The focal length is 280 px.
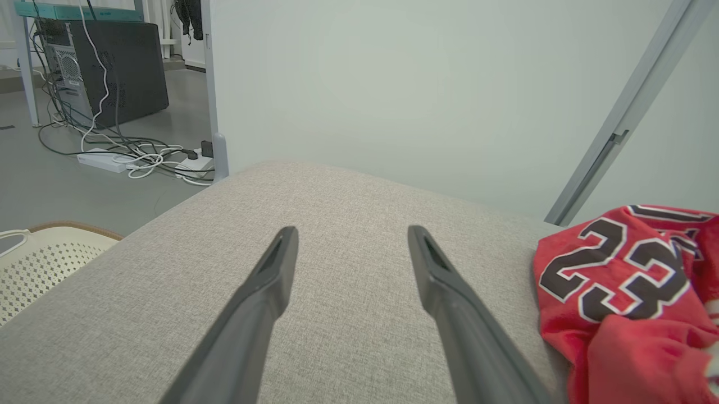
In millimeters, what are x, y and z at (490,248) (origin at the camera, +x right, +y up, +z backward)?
(154, -61, -326)

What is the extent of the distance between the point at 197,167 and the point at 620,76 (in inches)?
52.54

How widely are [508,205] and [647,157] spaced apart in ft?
0.990

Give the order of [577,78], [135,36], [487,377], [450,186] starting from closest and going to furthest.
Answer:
1. [487,377]
2. [577,78]
3. [450,186]
4. [135,36]

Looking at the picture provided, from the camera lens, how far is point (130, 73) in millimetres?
1215

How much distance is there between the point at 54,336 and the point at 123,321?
1.76 inches

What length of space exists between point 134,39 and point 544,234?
5.386 ft

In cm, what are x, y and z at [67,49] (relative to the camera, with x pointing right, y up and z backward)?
(-105.4, 53.7, -93.7)

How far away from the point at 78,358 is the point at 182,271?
0.282 ft

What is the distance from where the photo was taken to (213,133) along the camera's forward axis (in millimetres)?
840

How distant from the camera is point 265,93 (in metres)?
0.734

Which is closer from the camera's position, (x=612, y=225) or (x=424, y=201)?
(x=612, y=225)

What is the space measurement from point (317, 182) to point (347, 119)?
1.123ft

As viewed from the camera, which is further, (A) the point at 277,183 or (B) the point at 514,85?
(B) the point at 514,85

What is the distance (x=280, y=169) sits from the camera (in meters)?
0.453

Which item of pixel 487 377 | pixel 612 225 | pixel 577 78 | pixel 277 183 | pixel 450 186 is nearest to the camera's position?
pixel 487 377

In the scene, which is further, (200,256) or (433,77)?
(433,77)

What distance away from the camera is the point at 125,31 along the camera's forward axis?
1106mm

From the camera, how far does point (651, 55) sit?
501mm

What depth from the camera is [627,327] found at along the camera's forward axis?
0.541ft

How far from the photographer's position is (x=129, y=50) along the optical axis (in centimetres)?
116.3

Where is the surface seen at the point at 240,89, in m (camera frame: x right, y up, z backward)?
(-0.318, 0.290, -0.744)

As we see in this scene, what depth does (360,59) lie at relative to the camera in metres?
0.637
